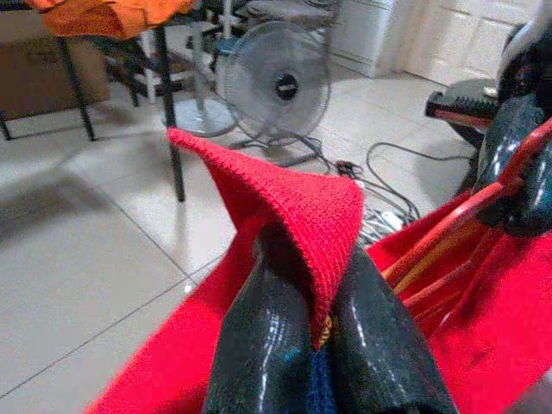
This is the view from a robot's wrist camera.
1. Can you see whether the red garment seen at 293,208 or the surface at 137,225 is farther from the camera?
The surface at 137,225.
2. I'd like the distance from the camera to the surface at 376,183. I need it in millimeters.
About 1352 millimeters.
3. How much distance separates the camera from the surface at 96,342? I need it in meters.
About 0.779 meters.
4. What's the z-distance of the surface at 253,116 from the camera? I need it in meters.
About 1.301 meters.
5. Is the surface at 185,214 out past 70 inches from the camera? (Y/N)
N.
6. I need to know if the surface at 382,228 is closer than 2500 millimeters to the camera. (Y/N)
Y.
